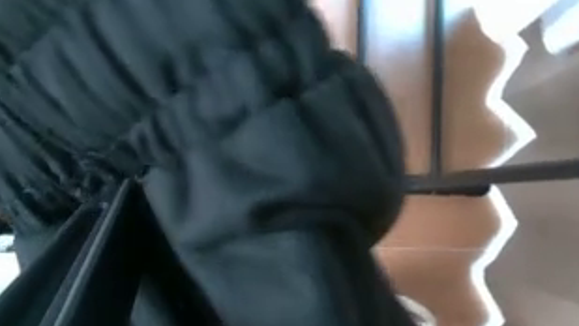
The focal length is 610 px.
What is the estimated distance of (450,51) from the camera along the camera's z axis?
124.0 centimetres

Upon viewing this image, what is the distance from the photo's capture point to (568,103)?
39.70 inches

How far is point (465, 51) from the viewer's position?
124.3 cm

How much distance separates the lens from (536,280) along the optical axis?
1.091m

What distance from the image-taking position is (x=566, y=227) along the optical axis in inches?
39.09

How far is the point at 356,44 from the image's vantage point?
1.243 metres

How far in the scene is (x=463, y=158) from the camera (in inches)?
48.51

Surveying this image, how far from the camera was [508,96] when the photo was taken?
120.3 cm

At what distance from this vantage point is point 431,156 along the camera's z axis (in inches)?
48.73
